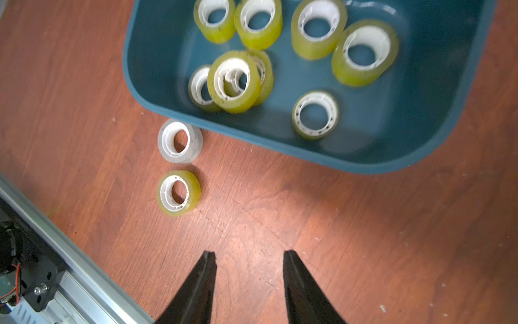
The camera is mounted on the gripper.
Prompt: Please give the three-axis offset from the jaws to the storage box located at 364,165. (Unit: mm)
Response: Reaching the storage box located at 364,165 means the fingers travel 67 mm to the right, 36 mm up and 35 mm forward.

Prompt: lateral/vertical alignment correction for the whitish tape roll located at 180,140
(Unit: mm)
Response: The gripper is lined up with the whitish tape roll located at 180,140 once it moves 89 mm to the left and 10 mm up.

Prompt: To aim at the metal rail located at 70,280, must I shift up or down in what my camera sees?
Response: In the wrist camera image, pointing straight at the metal rail located at 70,280 requires the gripper to move down.

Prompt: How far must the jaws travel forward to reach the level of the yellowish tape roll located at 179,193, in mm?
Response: The approach-axis offset between the TCP and the yellowish tape roll located at 179,193 is 113 mm.

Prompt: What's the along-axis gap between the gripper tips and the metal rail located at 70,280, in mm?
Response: The metal rail located at 70,280 lies ahead of the gripper tips, along the gripper axis, by 87 mm.

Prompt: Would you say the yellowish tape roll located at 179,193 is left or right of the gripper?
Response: To grasp the yellowish tape roll located at 179,193, the jaws have to slide left.

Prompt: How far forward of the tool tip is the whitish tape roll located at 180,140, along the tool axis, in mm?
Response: In the gripper's forward direction, the gap from the tips to the whitish tape roll located at 180,140 measures 141 mm.

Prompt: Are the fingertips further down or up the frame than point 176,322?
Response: In the frame, the fingertips appear further up.

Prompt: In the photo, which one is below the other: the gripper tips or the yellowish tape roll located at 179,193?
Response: The gripper tips appear below the yellowish tape roll located at 179,193 in the photo.

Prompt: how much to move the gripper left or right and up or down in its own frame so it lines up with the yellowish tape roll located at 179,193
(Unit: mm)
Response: To center the yellowish tape roll located at 179,193 on the tool axis, the gripper moves 89 mm to the left and 41 mm down.

